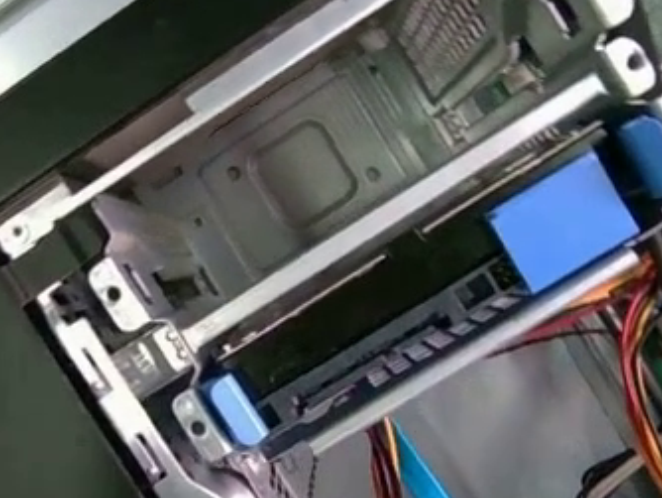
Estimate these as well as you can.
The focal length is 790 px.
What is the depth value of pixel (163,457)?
Roughly 6.5 in from the viewpoint.
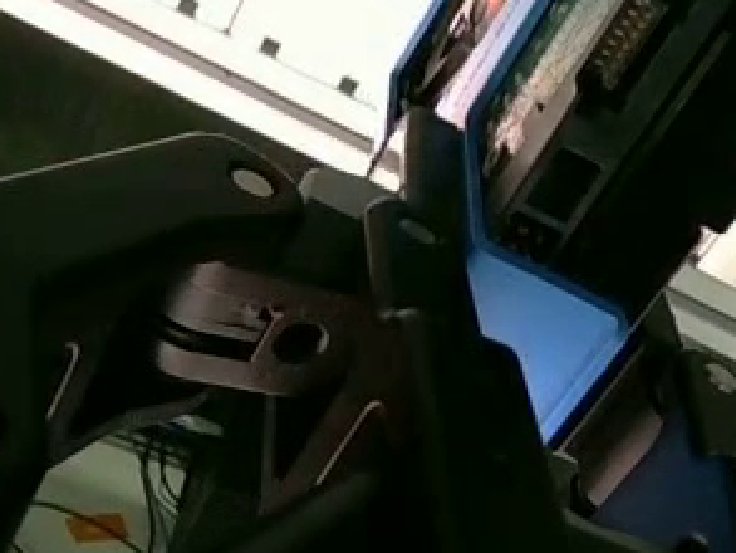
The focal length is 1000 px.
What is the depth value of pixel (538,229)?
Roughly 5.3 in from the viewpoint.
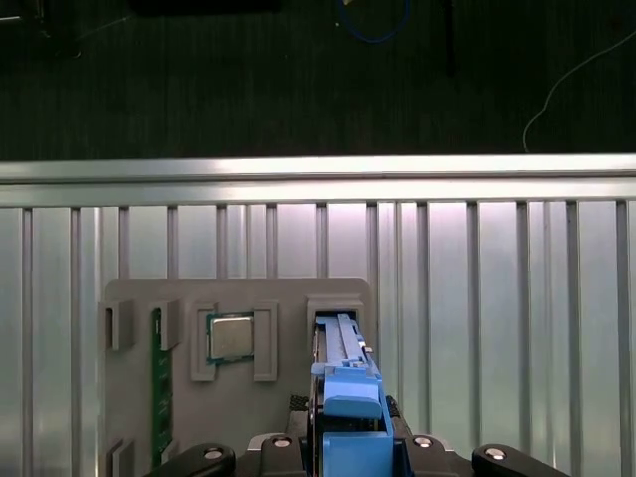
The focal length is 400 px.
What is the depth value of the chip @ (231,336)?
Roughly 11.5 in from the viewpoint.
